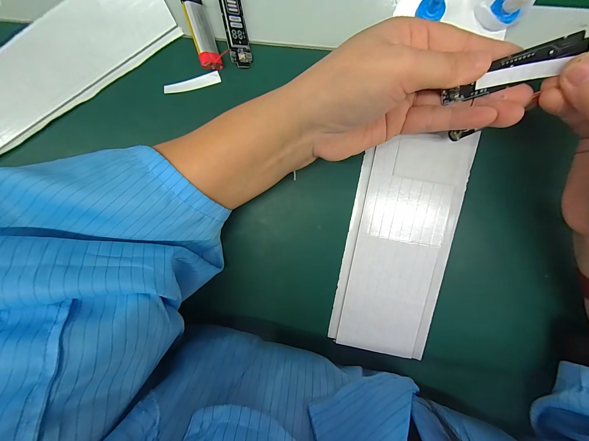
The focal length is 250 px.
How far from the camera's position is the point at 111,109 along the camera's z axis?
0.22 meters

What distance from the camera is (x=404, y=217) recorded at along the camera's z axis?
0.20 metres

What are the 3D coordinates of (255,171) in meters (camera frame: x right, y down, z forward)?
(-0.026, -0.032, 0.164)

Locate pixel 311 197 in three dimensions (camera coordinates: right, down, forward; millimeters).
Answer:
(14, -20, 211)

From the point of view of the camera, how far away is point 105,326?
12.2cm

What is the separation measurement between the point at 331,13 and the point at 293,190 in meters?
0.14

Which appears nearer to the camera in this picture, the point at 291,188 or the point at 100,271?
the point at 100,271

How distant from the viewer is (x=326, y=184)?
208mm

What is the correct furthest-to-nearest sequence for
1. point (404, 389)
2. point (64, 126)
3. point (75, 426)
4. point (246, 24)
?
1. point (64, 126)
2. point (246, 24)
3. point (404, 389)
4. point (75, 426)

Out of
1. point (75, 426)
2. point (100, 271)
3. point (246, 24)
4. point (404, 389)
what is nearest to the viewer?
point (75, 426)

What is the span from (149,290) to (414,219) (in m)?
0.19

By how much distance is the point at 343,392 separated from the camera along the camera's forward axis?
0.561 ft

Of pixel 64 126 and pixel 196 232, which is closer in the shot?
pixel 196 232

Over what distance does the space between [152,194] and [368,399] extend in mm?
189

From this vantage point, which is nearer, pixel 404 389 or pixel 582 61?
pixel 582 61

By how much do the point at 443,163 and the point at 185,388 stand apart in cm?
23.1

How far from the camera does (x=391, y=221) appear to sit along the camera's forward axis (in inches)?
7.94

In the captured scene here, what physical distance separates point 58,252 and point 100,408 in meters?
0.08

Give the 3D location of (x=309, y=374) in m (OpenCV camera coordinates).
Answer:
(0.011, 0.110, 0.178)

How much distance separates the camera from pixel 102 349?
0.12 meters

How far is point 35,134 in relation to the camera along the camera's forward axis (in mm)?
229

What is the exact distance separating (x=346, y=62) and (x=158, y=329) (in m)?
0.18

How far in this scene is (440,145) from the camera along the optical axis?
19.1 cm
